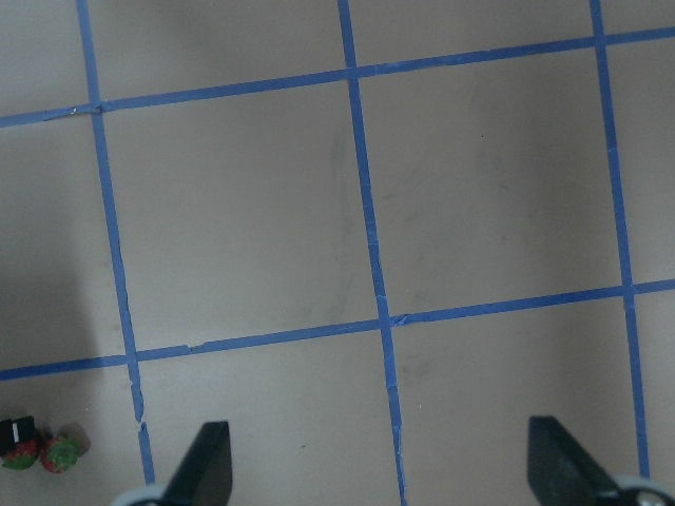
the strawberry at pixel (59, 453) side-to-side offset: 270 mm to the left.
gripper line to the strawberry at pixel (59, 453), vertical (wrist cam): 153 mm down.
